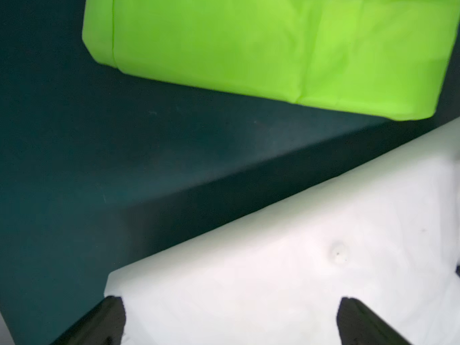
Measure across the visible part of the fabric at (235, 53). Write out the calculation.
Physical size ≈ 22.2 cm
Opposite edges: (90, 53), (450, 53)
Apparent size = 450 - 90 = 360 px
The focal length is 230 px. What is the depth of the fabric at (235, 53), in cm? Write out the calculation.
Distance from the camera = focal length * physical size / apparent size = 230 * 22.2 / 360 = 14.2 cm
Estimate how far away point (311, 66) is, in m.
0.141
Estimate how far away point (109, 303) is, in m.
0.088
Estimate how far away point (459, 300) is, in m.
0.184
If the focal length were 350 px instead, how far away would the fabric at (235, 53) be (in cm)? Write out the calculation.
Distance from the camera = focal length * physical size / apparent size = 350 * 22.2 / 360 = 21.6 cm
